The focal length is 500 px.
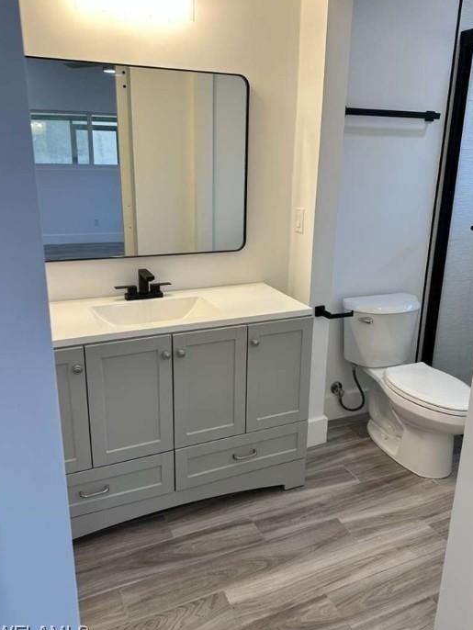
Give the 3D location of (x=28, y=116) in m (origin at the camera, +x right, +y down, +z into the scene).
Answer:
(-0.24, -0.23, 0.57)

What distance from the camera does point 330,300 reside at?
8.40 ft

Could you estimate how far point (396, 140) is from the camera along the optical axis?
2635 millimetres

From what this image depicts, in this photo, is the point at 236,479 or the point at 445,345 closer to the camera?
the point at 236,479

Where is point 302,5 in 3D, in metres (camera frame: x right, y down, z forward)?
(0.30, -1.42, 2.25)

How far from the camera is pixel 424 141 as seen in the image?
2.70 m

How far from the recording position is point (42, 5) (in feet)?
6.06

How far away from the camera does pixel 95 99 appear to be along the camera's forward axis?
6.58 feet

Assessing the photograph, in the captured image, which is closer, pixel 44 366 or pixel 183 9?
pixel 44 366

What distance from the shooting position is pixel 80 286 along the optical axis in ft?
7.26

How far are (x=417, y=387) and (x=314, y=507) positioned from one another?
2.47ft

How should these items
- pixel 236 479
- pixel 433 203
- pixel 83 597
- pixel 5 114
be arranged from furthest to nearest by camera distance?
pixel 433 203 → pixel 236 479 → pixel 83 597 → pixel 5 114

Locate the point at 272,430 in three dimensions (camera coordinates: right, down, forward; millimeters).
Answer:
(159, 510, 2232)

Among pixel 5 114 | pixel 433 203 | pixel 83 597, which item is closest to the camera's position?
pixel 5 114

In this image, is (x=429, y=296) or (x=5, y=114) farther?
(x=429, y=296)

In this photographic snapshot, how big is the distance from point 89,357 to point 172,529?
0.84 meters

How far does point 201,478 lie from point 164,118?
1556 mm

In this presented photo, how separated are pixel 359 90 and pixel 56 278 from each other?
1.73m

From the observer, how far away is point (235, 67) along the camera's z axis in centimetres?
222

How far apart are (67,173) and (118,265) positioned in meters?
0.45

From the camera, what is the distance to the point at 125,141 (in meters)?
2.11

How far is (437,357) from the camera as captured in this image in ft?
10.1

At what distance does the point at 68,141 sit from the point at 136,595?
1.73 m
